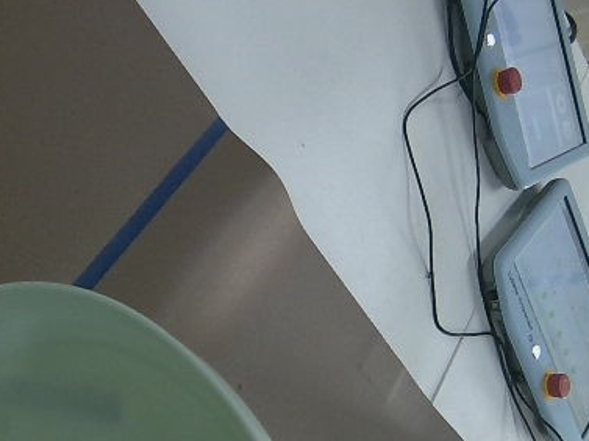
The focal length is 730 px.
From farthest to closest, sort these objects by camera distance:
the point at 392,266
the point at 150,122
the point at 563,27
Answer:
the point at 563,27, the point at 392,266, the point at 150,122

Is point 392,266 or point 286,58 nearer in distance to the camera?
point 286,58

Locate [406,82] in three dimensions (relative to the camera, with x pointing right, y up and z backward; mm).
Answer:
(119, 146, -791)

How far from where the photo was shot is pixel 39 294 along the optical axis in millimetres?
194

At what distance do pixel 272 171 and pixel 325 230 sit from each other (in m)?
0.20

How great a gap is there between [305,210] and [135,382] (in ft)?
1.56

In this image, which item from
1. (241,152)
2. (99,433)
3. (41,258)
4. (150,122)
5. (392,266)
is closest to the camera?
(99,433)

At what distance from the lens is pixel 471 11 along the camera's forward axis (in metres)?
0.83

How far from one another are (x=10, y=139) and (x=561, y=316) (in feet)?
2.45

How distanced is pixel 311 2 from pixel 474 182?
30.1cm

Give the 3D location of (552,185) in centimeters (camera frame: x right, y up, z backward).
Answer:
(32.7, 4.4, -94.7)

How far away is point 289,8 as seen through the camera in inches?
26.56

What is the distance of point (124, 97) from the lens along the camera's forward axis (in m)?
0.42

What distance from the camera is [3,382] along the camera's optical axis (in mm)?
213

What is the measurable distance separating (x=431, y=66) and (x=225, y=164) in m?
0.43

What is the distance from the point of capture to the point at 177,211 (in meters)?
0.43

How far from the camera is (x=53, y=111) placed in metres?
0.39

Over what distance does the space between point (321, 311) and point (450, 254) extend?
34.4 cm

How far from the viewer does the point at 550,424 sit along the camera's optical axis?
0.86 meters

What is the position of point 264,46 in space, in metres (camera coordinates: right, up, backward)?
(-0.026, 0.152, -0.647)

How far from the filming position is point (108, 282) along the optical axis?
15.55 inches

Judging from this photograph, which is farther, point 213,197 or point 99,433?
point 213,197

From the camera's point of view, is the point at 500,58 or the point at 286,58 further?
the point at 500,58
